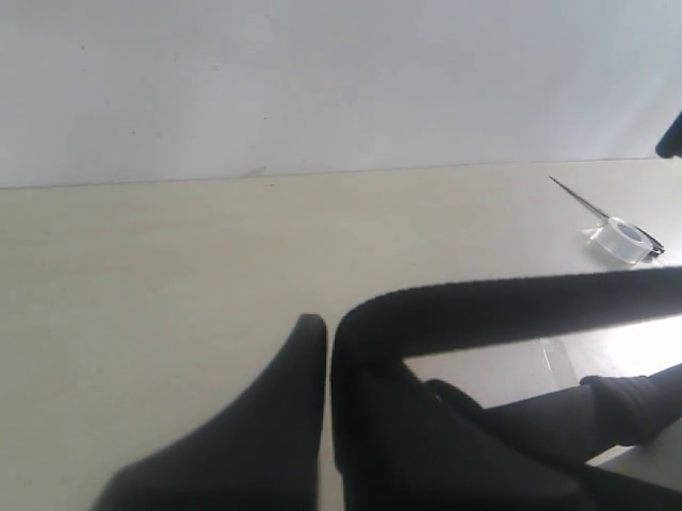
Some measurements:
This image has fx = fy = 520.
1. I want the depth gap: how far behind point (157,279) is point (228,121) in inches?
Around 4.0 inches.
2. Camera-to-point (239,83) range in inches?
Around 18.5 inches.
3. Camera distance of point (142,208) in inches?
Around 17.7 inches.
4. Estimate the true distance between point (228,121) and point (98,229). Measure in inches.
Around 6.1 inches.
